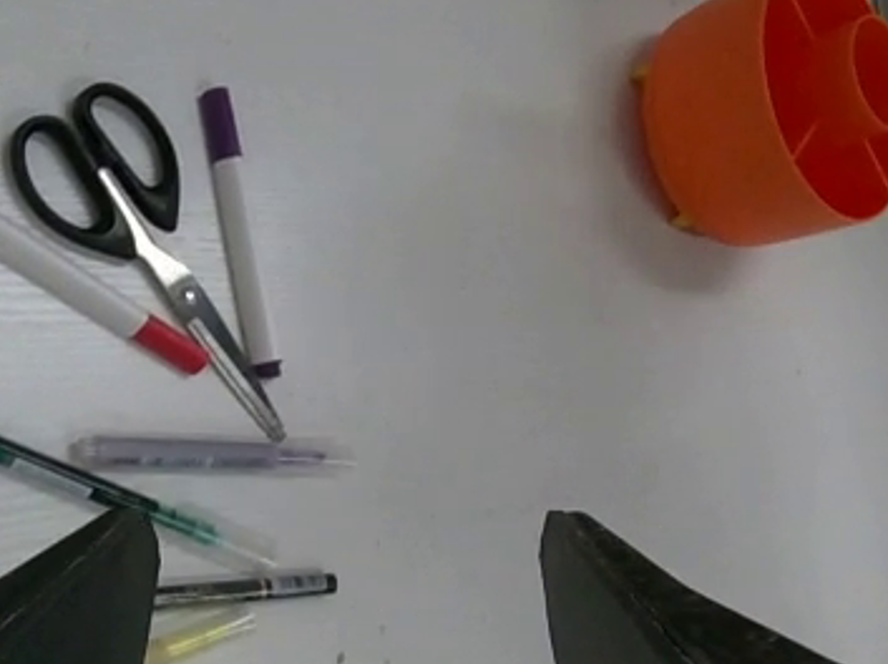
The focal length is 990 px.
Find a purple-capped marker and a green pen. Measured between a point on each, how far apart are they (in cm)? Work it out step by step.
Purple-capped marker: at (232, 257), depth ≈ 40.9 cm
Green pen: at (64, 476), depth ≈ 35.5 cm
Difference across the image ≈ 10.3 cm
Depth difference = 40.9 - 35.5 = 5.4 cm
Straight-line distance = sqrt(difference across the image^2 + depth difference^2) = sqrt(10.3^2 + 5.4^2) = 11.6 cm
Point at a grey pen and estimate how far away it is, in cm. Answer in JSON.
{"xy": [207, 456], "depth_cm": 39.0}
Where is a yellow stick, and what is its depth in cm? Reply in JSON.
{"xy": [197, 642], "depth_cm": 38.3}
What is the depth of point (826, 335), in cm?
68.1
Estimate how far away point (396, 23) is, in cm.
47.6
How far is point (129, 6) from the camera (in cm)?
39.5
